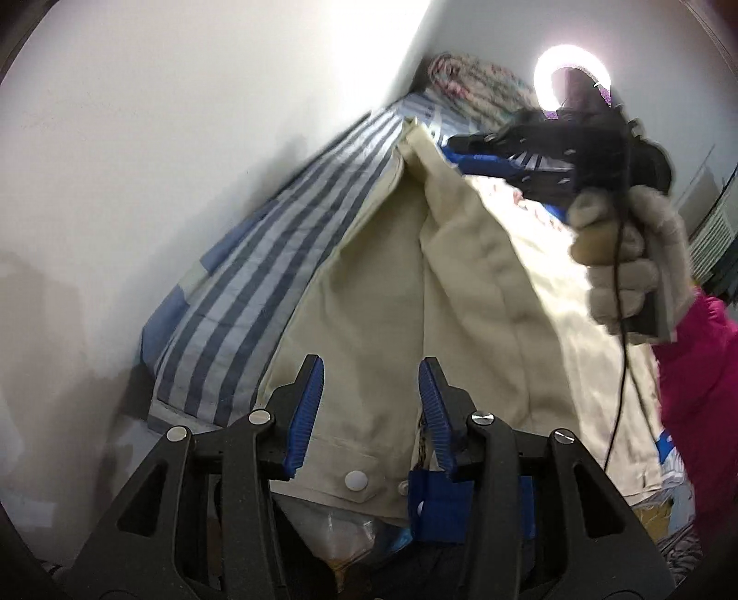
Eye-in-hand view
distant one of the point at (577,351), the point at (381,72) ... point at (381,72)
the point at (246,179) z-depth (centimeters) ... 23.7
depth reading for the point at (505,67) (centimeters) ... 88.2
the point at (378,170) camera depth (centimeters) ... 36.5
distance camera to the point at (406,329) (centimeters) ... 21.3
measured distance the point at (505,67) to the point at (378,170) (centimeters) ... 116.9
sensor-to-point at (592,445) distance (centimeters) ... 19.3
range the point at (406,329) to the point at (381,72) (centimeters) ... 56.6
